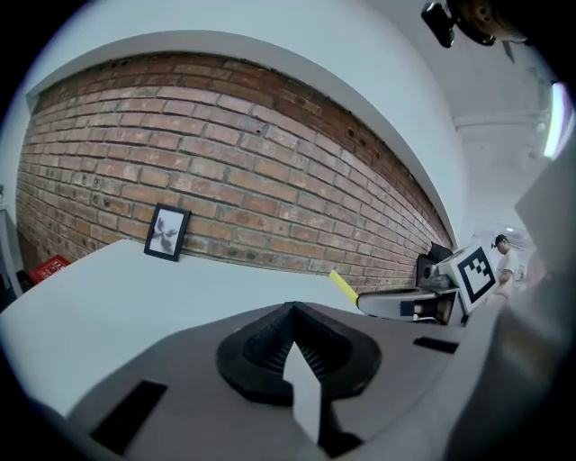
Give me the depth of the surface at (257, 235).

~44.1 centimeters

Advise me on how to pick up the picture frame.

Grip it gently by its edges

I want to know how far the surface at (197, 330) is from the spot at (343, 285).

~18.6 centimeters

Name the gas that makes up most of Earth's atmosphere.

Nitrogen

Estimate the true distance between the surface at (164, 233) and the surface at (223, 131).

~35.0 centimeters

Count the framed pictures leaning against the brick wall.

One

For this photo, is the surface at (282, 257) or the spot at (343, 285) closer to the camera?

the spot at (343, 285)

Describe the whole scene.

A wide-angle view looks across a white tabletop with a grey surface in front, towards a brick wall under a white arch. A small black-framed picture leans against the bricks, and a device with a black-and-white square marker sits on the right near a yellow strip-like object. A person in a cap is visible in the background at the far right.

